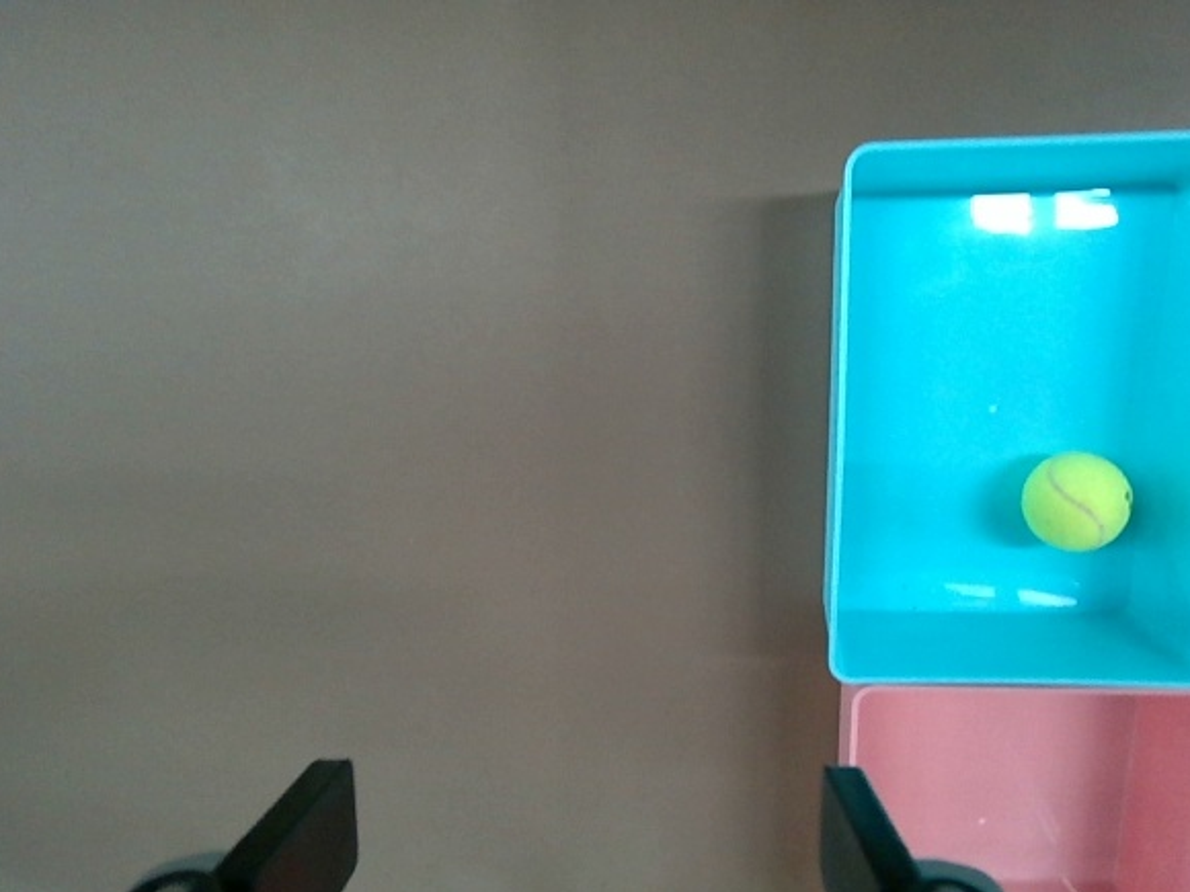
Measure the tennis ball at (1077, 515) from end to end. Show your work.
Real span: about 6.5 cm
Opposite edges: (1077, 452), (1077, 550)
Span in the image = 550 - 452 = 98 px
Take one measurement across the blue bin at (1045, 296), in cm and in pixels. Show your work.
Real span: about 31.9 cm
Opposite edges: (1052, 684), (1069, 137)
Span in the image = sqrt((1069 - 1052)^2 + (684 - 137)^2) = 547 px
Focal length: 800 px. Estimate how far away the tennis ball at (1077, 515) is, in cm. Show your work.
Distance = focal length * real span / span in the image = 800 * 6.5 / 98 = 53.1 cm
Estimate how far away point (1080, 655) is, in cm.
51.5
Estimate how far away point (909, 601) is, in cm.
58.9
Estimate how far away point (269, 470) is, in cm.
60.3
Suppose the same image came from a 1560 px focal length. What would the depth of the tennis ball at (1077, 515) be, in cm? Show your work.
Distance = focal length * real span / span in the image = 1560 * 6.5 / 98 = 103.5 cm
